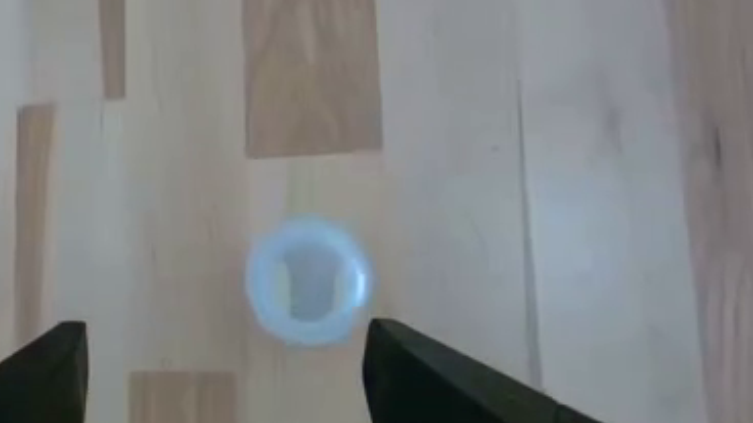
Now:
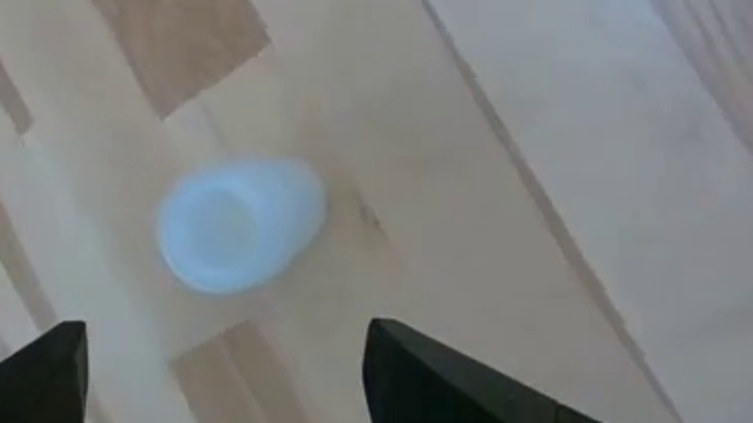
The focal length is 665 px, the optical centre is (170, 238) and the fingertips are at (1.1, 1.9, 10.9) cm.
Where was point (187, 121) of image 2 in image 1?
[270, 172]
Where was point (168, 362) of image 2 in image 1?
[133, 373]
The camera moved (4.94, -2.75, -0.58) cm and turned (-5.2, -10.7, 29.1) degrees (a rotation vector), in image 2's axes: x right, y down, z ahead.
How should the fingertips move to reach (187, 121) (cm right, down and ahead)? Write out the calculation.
Match in image 1: (270, 172)
Lens distortion: small
Without the rotation = (270, 172) rotated by (5.2, 10.7, -29.1) degrees = (336, 34)
Shift in x = 336 - 187 = 149 px
Pixels from centre = 336 - 170 = 166 px
Depth = (focal length * move right - pixels from centre * move ahead) / shift = (665 * 4.94 - 166 * (-0.58)) / 149 = (3285.1 - (-96.28)) / 149 = 3381.38 / 149 = 22.7 cm
Right of the camera = (x - centre x) * depth / focal length = (187 - 170) * 22.7 / 665 = 0.6 cm
Down from the camera = (y - centre y) * depth / focal length = (121 - 238) * 22.7 / 665 = -4.0 cm
From the fingertips = (right, down, depth) - fingertips = (0.6, -4.0, 22.7) - (1.1, 1.9, 10.9) = (-0.5, -5.9, 11.8) cm
Would the fingertips close on that exact spot? no
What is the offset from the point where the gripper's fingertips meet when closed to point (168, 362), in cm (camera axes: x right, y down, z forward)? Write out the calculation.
Match in image 1: (133, 373)
Lens distortion: small
Without the rotation = (133, 373) rotated by (5.2, 10.7, -29.1) degrees = (308, 285)
Shift in x = 308 - 168 = 140 px
Pixels from centre = 308 - 170 = 138 px
Depth = (focal length * move right - pixels from centre * move ahead) / shift = (665 * 4.94 - 138 * (-0.58)) / 140 = (3285.1 - (-80.04)) / 140 = 3365.14 / 140 = 24.0 cm
Right of the camera = (x - centre x) * depth / focal length = (168 - 170) * 24.0 / 665 = -0.1 cm
Down from the camera = (y - centre y) * depth / focal length = (362 - 238) * 24.0 / 665 = 4.5 cm
From the fingertips = (right, down, depth) - fingertips = (-0.1, 4.5, 24.0) - (1.1, 1.9, 10.9) = (-1.2, 2.6, 13.1) cm
Would the fingertips close on that exact spot? no
